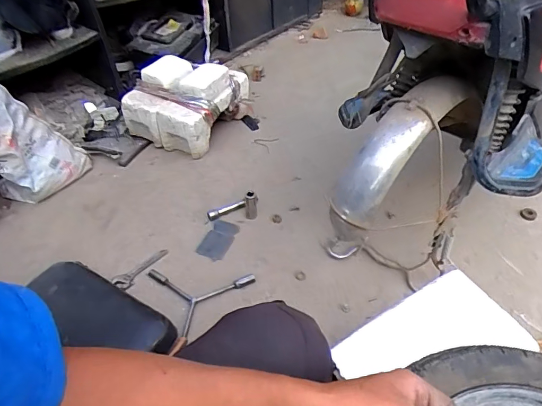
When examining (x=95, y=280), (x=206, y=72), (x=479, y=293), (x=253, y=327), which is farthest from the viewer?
(x=206, y=72)

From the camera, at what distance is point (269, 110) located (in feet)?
4.85

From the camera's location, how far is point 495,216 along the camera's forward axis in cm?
100.2

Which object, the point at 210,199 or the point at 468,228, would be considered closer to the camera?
the point at 468,228

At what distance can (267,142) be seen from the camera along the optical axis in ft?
4.16

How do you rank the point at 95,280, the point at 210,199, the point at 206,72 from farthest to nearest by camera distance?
1. the point at 206,72
2. the point at 210,199
3. the point at 95,280

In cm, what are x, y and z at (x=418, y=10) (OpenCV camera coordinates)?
(19.1, -24.9, 53.2)

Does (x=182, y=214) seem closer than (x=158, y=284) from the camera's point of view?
No

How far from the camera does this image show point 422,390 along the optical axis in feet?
1.15

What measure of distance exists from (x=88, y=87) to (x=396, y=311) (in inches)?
50.18

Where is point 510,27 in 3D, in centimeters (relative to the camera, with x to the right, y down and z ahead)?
(27.4, -20.1, 47.1)

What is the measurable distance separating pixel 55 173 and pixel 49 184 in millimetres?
32

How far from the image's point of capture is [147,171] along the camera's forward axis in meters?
1.17

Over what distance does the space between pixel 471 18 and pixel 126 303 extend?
72.9 centimetres

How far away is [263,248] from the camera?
3.154 ft

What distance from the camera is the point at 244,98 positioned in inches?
54.11

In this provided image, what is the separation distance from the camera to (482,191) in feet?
3.37

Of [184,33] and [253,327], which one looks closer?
[253,327]

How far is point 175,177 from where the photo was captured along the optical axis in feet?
3.78

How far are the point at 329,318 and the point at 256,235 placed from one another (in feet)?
0.88

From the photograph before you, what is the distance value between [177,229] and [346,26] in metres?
1.49

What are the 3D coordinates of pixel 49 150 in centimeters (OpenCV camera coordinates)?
(-57.3, -13.5, 106.4)

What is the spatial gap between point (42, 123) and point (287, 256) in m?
0.71
